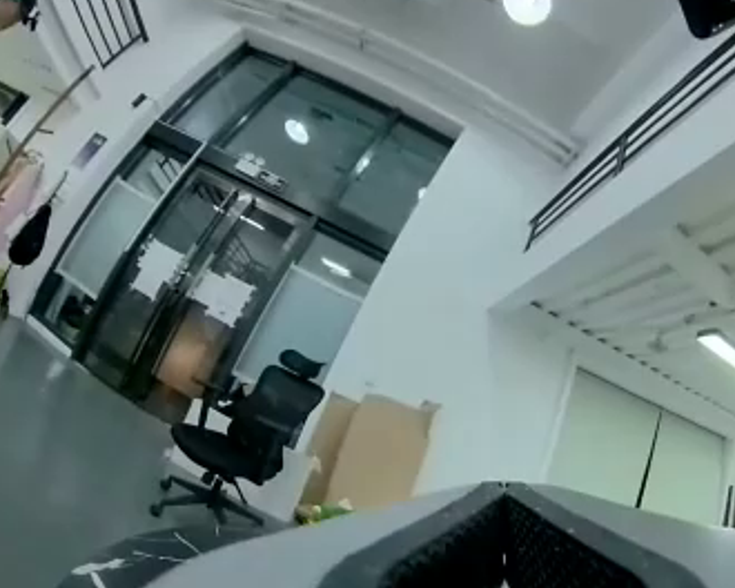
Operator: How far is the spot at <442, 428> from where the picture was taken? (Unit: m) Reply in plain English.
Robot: The estimated depth of the spot at <442, 428> from the camera is 3.01 m.
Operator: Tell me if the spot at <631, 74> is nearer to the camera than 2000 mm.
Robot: No
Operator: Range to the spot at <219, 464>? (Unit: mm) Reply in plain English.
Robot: The distance between the lens and the spot at <219, 464> is 1716 mm.
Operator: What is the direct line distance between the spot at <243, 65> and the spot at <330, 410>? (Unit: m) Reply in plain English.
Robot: The distance from the spot at <243, 65> to the spot at <330, 410> is 4.73 m.
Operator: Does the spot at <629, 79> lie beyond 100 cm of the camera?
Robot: Yes
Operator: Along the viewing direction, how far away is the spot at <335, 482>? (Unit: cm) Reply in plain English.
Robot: From the viewpoint of this photo, the spot at <335, 482> is 265 cm away.
